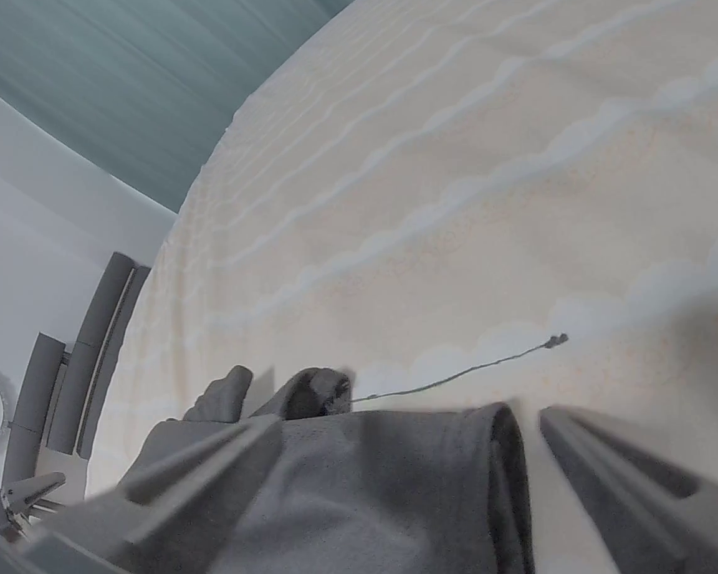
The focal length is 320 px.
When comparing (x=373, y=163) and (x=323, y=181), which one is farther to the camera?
(x=323, y=181)

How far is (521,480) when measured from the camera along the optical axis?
84mm

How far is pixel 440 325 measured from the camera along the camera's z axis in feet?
0.414

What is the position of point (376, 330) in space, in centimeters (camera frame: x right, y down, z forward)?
(0.8, 2.0, 15.0)

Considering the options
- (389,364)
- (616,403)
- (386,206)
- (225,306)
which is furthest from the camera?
(225,306)

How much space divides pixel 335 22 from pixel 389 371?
972 millimetres

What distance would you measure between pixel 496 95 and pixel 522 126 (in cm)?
3.8

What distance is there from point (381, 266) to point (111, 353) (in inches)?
80.93

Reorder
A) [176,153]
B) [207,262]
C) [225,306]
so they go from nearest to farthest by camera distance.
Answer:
[225,306] < [207,262] < [176,153]

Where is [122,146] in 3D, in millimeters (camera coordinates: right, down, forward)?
(-1454, -799, 1628)

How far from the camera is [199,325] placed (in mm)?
322

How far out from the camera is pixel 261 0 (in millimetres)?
1017

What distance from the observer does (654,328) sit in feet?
0.230

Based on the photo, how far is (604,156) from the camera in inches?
3.86

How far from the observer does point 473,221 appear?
0.134 metres

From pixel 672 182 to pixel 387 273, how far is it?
12.8 cm

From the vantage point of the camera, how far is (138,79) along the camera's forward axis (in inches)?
51.50

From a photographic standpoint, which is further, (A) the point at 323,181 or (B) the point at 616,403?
(A) the point at 323,181

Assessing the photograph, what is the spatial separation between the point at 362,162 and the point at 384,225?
7.6cm

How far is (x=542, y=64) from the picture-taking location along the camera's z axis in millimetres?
138

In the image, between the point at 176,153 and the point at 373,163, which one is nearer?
the point at 373,163

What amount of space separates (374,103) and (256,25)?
4.453 ft

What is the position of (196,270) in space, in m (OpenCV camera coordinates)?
(-0.224, -0.020, 0.426)
